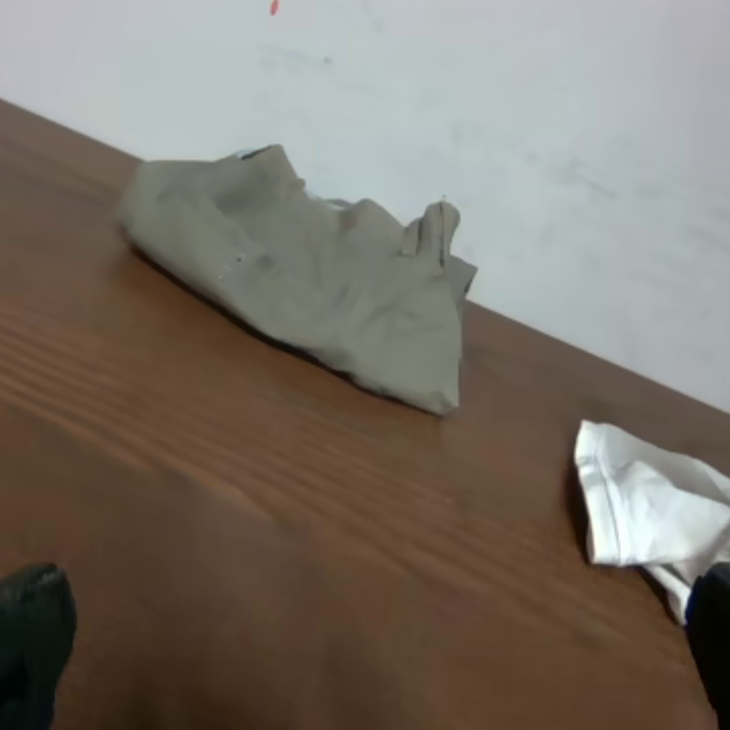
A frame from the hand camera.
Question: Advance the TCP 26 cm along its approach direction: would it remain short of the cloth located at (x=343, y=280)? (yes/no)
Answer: Yes

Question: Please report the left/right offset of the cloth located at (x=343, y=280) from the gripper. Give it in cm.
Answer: 3 cm to the left

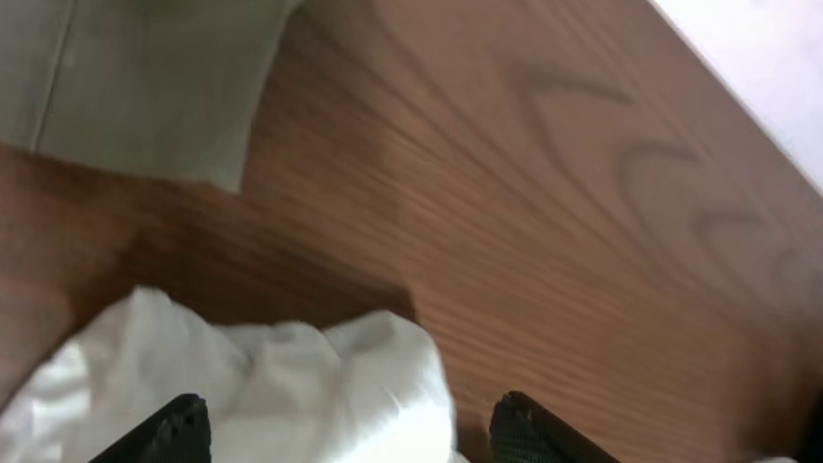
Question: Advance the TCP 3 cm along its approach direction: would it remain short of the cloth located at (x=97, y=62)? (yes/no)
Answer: Yes

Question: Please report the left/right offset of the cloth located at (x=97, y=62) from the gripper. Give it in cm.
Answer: 7 cm to the left

